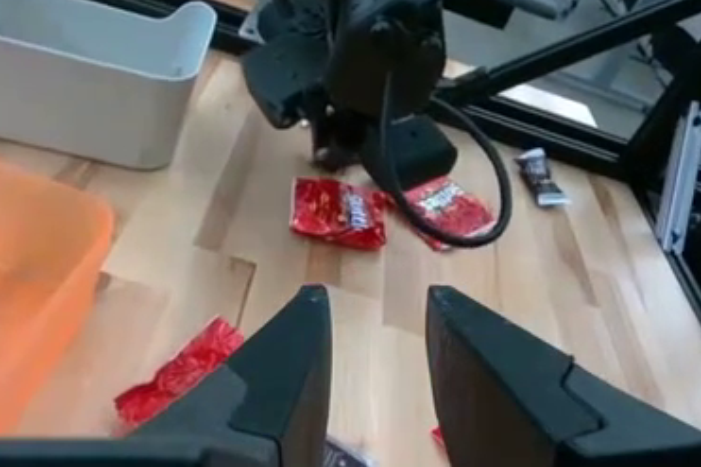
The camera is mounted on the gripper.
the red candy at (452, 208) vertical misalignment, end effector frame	12.1 cm down
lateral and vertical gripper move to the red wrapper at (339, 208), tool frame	0.1 cm left / 10.3 cm down
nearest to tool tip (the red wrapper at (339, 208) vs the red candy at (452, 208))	red wrapper
